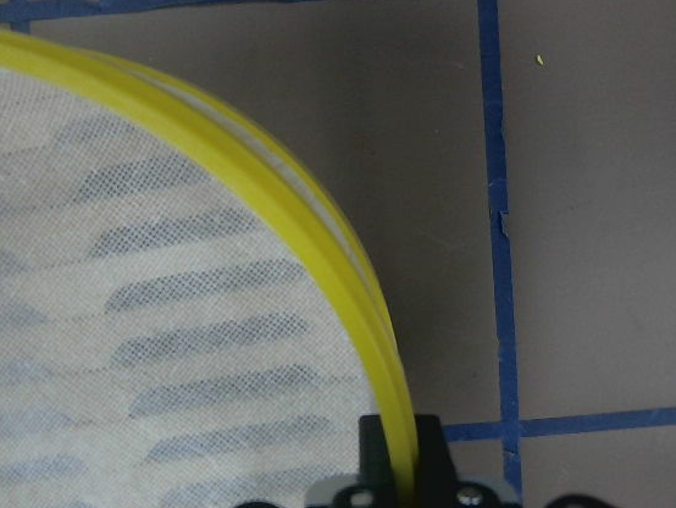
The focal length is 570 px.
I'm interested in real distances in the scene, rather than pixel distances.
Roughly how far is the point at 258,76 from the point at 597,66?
171 mm

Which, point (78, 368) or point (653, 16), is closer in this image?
point (78, 368)

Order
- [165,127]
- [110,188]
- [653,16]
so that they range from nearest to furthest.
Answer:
[165,127] < [110,188] < [653,16]

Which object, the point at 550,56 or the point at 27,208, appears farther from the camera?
the point at 550,56

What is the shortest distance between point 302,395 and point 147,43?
0.21 meters

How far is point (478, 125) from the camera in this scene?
0.28m

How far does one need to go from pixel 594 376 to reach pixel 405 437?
21.1 centimetres

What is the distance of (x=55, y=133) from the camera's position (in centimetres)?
14.3

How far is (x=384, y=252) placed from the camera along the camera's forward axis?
0.29 m

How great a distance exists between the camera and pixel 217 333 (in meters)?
0.16

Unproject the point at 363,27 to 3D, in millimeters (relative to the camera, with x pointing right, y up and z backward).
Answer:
(12, 113, -280)

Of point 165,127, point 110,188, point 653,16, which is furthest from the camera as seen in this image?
point 653,16

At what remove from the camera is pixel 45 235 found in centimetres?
15.2

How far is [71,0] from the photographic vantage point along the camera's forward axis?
281mm

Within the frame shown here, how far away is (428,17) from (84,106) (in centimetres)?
19.4

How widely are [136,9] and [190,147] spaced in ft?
0.68

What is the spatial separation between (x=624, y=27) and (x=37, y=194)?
275mm

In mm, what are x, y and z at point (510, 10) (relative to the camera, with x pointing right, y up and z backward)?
(86, 121, -278)

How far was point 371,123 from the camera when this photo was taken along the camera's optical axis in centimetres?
28.6

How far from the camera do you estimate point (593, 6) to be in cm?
27.8

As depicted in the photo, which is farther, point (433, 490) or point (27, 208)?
point (27, 208)

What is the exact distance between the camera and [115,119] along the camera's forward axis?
0.464 ft

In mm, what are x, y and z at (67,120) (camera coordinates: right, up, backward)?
(-67, 33, -141)
